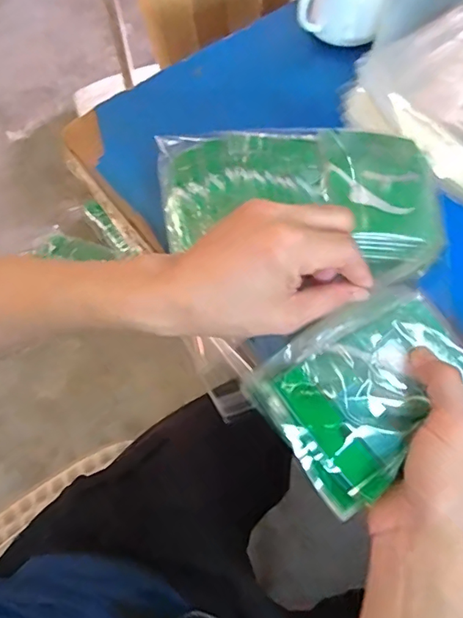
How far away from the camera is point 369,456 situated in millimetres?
322

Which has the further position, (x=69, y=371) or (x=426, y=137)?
(x=69, y=371)

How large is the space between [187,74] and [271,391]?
460mm

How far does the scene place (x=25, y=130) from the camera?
163.7 cm

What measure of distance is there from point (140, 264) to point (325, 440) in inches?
6.54

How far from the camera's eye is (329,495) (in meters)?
0.33

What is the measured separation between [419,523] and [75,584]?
0.31 metres

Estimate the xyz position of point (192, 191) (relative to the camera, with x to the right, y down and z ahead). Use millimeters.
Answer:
(-39, -115, 478)

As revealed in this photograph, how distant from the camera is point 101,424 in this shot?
1191 mm

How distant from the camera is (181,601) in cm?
48.6

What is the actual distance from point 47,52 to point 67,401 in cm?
129.1

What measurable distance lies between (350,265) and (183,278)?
0.337 ft

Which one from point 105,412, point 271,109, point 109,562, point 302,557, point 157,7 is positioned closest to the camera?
point 109,562

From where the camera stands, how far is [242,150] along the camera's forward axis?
1.625 feet

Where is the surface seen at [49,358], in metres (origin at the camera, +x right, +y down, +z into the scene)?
(-0.471, 0.127, 1.246)

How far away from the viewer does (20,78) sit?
1.72m

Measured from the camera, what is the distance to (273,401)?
1.084 feet

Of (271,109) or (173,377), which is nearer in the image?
(271,109)

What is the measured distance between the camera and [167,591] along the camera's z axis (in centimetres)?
48.7

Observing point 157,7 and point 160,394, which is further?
point 160,394

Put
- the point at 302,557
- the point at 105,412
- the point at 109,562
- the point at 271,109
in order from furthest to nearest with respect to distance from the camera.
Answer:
the point at 105,412 > the point at 302,557 > the point at 271,109 > the point at 109,562

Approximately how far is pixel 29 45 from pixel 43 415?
4.601 feet

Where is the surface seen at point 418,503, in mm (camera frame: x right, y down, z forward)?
(110, 115, 294)
